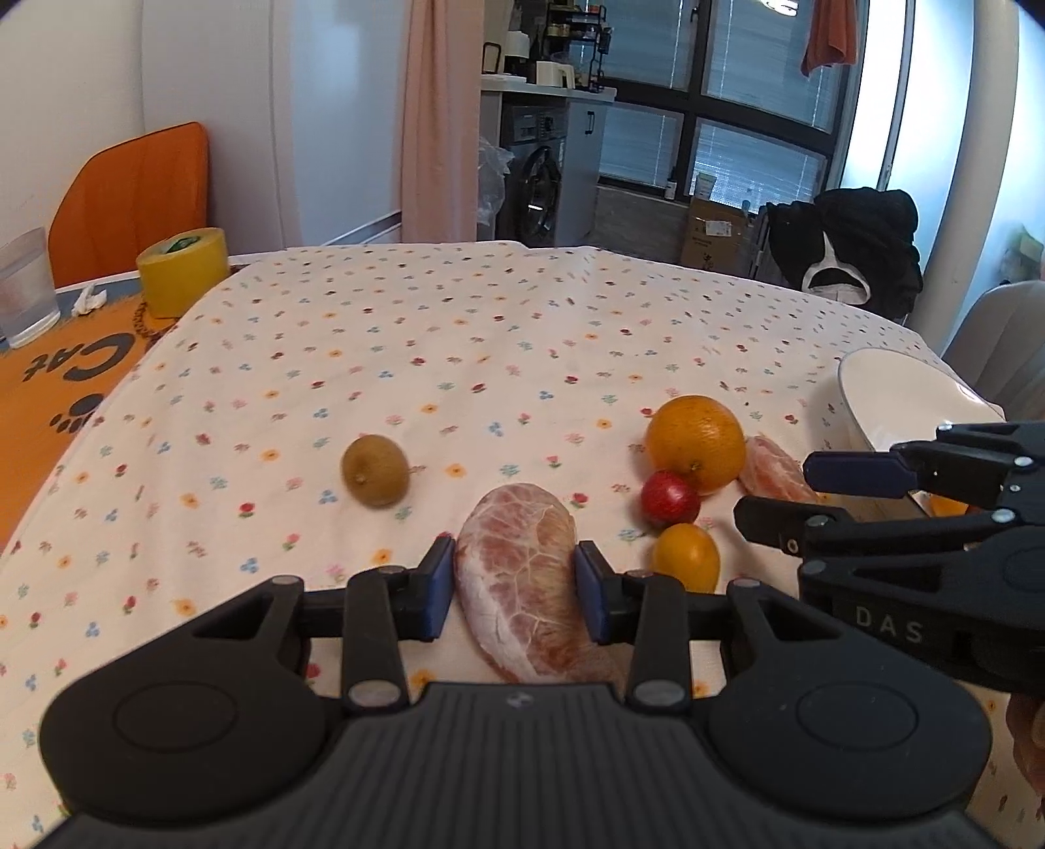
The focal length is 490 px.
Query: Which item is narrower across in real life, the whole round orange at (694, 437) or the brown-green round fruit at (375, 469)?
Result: The brown-green round fruit.
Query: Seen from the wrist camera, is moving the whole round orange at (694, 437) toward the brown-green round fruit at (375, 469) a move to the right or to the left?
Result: Left.
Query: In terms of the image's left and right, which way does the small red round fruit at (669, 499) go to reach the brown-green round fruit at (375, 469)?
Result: Left.
